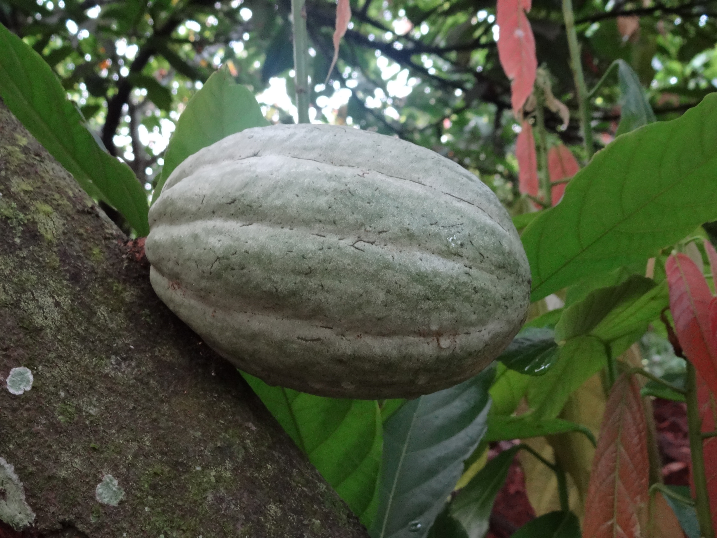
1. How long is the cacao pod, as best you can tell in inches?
6.3 in
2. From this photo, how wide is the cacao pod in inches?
4.3 in
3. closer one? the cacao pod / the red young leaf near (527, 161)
the cacao pod
